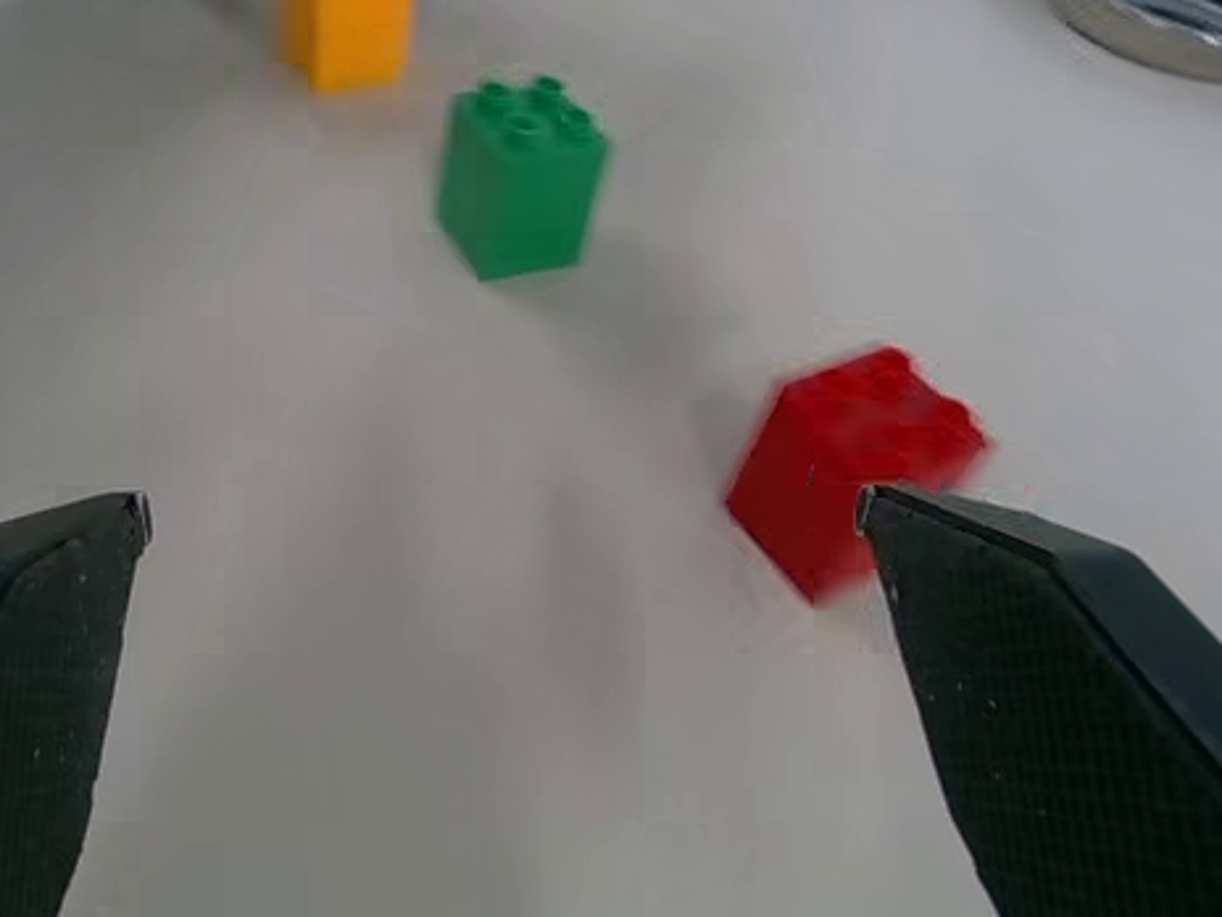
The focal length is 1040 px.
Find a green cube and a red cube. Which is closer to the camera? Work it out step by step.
Green cube: at (525, 151), depth ≈ 25.0 cm
Red cube: at (859, 422), depth ≈ 20.0 cm
Depths: 20.0 < 25.0
Closer to the camera: red cube
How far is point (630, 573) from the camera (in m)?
0.217
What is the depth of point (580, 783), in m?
0.182
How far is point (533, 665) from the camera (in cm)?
19.9
